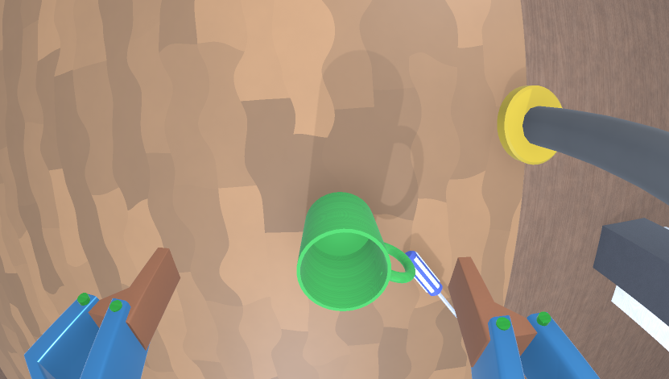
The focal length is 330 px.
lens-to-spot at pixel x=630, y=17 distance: 1.05 m.
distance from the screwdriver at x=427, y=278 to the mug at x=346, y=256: 0.10 m.
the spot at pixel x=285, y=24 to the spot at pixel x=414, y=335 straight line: 0.41 m.
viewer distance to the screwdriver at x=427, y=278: 0.36 m.
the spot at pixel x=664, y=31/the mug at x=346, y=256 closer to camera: The mug at x=346, y=256.
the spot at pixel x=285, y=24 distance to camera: 0.30 m.
